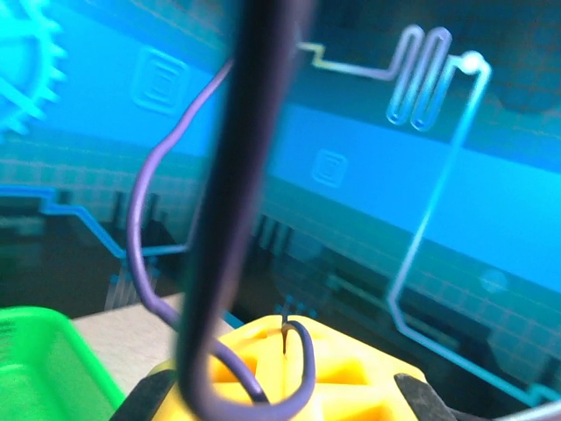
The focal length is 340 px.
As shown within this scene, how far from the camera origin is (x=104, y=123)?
640 mm

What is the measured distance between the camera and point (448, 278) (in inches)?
26.34

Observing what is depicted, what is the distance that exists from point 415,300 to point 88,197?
2.265 feet

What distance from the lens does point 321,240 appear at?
32.40 inches

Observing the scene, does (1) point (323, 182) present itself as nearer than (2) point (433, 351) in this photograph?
No

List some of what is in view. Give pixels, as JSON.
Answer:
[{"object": "short dark strand", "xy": [305, 349]}]

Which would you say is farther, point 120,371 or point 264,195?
point 264,195

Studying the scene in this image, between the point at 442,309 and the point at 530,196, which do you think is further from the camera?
the point at 442,309

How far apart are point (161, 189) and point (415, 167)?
1.851 feet

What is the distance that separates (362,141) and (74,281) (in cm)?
68.6

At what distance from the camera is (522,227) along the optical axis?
602 millimetres

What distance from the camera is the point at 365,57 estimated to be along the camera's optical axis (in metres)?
0.754

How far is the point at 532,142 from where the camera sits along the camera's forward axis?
59.4 cm

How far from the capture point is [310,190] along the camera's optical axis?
841mm

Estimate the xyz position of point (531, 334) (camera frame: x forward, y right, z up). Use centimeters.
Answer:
(59.3, 44.1, -21.9)

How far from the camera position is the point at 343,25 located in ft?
2.574

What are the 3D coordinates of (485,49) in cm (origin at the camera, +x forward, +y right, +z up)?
(63.0, 38.2, 29.9)

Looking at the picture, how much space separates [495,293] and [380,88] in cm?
47.0
